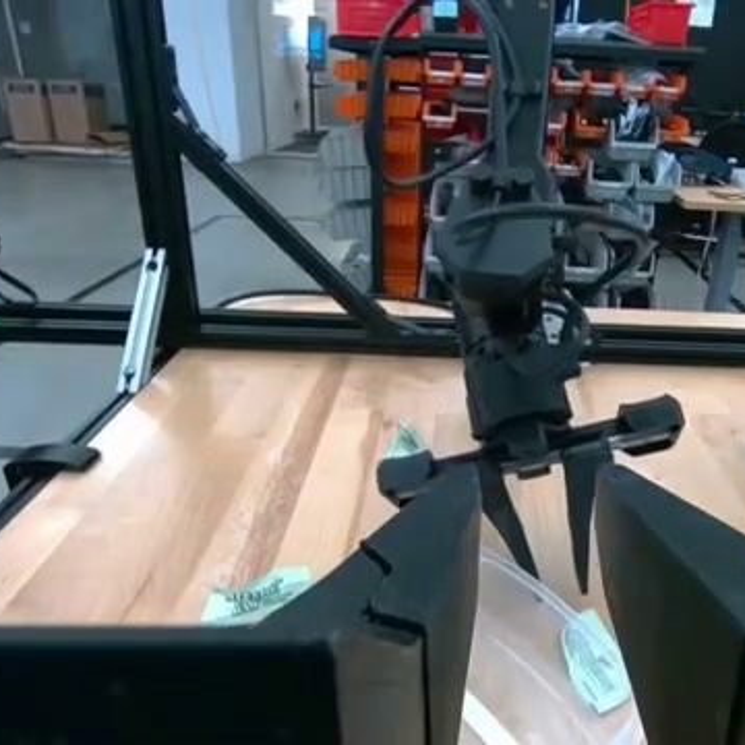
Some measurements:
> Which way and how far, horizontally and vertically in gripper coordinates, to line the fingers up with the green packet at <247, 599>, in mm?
It's 138 mm left and 198 mm down.
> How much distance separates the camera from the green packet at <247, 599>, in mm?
Roughly 382 mm from the viewpoint.
